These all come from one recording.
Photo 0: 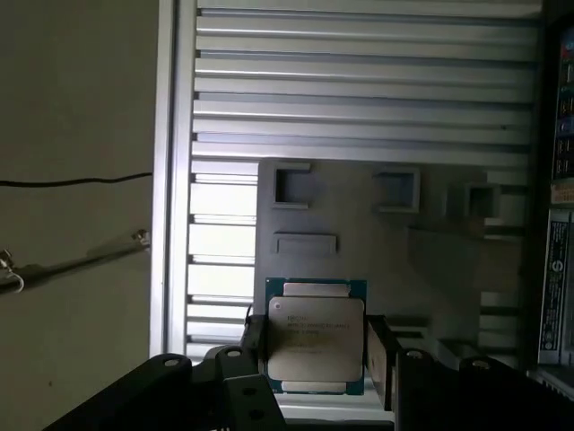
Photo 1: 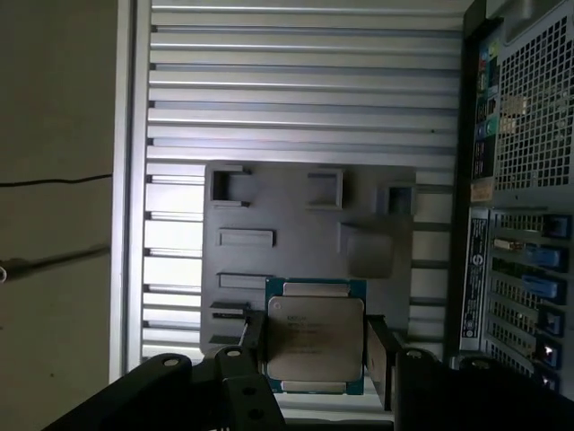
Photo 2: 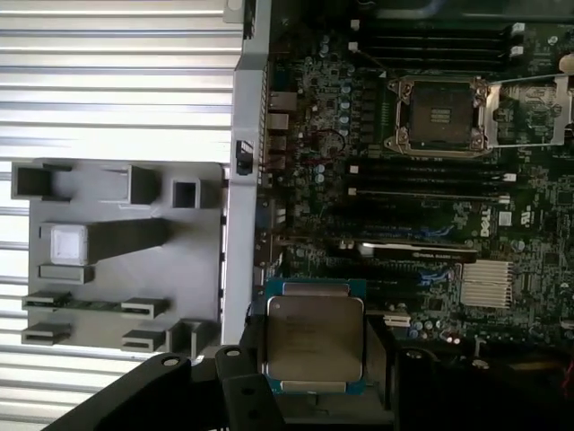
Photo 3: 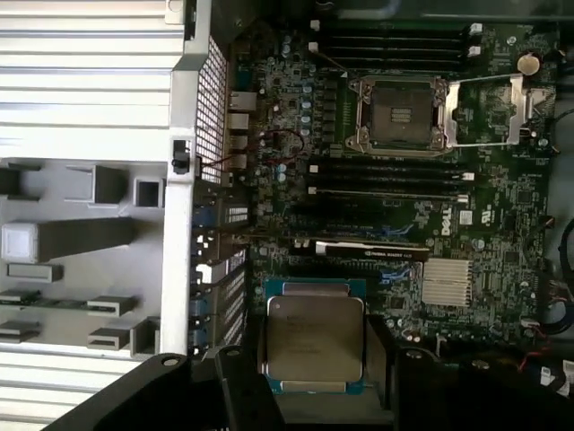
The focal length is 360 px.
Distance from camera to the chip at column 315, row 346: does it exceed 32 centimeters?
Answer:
no
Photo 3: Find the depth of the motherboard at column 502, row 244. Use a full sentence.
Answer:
The motherboard at column 502, row 244 sits 34.2 centimeters from the camera.
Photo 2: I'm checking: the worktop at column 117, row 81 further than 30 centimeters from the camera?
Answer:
yes
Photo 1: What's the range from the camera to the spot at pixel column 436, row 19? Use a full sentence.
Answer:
Along the camera's viewing axis, the spot at pixel column 436, row 19 is 35.9 centimeters out.
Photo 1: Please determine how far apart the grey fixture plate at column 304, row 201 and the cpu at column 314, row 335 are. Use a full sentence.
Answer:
Measured in 3D, the distance from the grey fixture plate at column 304, row 201 to the cpu at column 314, row 335 is 22.2 centimeters.
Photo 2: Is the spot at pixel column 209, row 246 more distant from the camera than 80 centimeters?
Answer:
no
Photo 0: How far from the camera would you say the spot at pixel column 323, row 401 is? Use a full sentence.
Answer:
Measured from the camera, the spot at pixel column 323, row 401 is 35.4 centimeters away.
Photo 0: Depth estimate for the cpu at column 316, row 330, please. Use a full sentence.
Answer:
The cpu at column 316, row 330 is at a depth of 15.6 centimeters.
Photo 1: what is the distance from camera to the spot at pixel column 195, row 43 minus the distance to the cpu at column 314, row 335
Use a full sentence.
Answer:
Relative to the cpu at column 314, row 335, the spot at pixel column 195, row 43 is further back by 21.7 centimeters.
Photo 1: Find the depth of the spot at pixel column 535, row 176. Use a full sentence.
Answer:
Looking through the camera, the spot at pixel column 535, row 176 is about 25.3 centimeters away.
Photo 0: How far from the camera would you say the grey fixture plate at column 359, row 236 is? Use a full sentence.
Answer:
In camera coordinates, the grey fixture plate at column 359, row 236 has a depth of 33.7 centimeters.
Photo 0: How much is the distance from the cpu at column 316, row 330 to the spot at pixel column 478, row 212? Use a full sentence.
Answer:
A string stretched from the cpu at column 316, row 330 to the spot at pixel column 478, row 212 would measure 23.2 centimeters.
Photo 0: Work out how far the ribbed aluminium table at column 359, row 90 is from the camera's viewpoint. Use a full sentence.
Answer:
Along the camera's viewing axis, the ribbed aluminium table at column 359, row 90 is 33.9 centimeters out.
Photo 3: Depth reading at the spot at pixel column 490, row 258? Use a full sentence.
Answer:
The depth of the spot at pixel column 490, row 258 is 34.3 centimeters.
